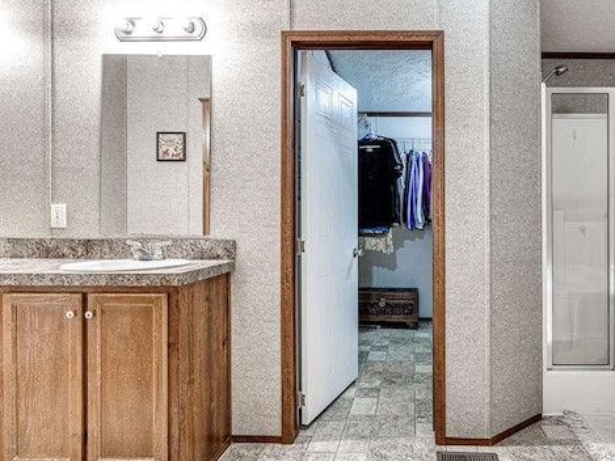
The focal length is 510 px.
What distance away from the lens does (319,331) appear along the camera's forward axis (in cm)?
304

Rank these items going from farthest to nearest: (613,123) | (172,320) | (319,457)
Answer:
(613,123)
(319,457)
(172,320)

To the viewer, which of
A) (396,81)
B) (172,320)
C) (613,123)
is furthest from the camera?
(396,81)

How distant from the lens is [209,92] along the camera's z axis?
2.74 m

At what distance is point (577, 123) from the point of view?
9.84 feet

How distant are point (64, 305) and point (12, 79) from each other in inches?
55.6

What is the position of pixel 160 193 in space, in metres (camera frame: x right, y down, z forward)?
(-0.76, -0.19, 2.75)

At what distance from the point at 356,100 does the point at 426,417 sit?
2.27 metres

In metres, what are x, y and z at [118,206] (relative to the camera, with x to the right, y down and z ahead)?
(-0.98, -0.12, 2.77)

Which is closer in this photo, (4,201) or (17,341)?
(17,341)

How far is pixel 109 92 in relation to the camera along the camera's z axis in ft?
9.16

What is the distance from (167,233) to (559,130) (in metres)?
2.33

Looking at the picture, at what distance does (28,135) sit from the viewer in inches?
111

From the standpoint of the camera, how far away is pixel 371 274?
6179 mm

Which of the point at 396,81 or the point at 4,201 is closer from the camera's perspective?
the point at 4,201

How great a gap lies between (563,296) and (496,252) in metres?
0.77

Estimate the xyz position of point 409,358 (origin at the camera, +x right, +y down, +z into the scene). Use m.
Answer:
(0.89, 1.11, 4.35)

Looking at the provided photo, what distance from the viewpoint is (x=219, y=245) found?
8.89 ft

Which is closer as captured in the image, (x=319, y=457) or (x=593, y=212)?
(x=319, y=457)

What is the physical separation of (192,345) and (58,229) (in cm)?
112

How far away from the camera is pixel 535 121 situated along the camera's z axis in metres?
2.80

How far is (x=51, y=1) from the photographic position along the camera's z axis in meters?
2.82

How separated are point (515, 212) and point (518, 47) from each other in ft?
2.92
